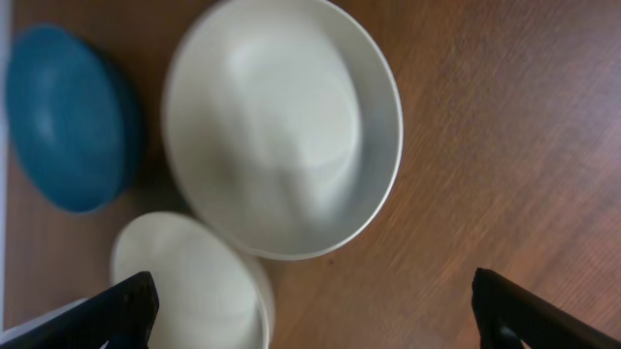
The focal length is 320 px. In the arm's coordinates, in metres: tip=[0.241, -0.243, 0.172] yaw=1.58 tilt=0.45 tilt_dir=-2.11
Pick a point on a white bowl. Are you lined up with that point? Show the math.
White bowl: pixel (283, 132)
Where the gripper would land: (385, 186)
Offset right in the picture ≈ -0.098 m
Offset up in the picture ≈ 0.033 m
Picture right, in the arm's axes = (cos(yaw), sin(yaw)) = (cos(1.58), sin(1.58)) = (-0.009, 1.000)
Picture up, in the arm's axes = (-sin(yaw), cos(yaw)) = (-1.000, -0.009)
Move = offset right × picture right + offset up × picture up = -0.098 × (-0.009, 1.000) + 0.033 × (-1.000, -0.009) = (-0.032, -0.098) m
Target = tip + move = (0.241, -0.243) + (-0.032, -0.098) = (0.209, -0.341) m
Length of the move = √((-0.032)² + (-0.098)²) = 0.103 m
Lined up (within 0.02 m)? 0.103 ≥ 0.02, so no
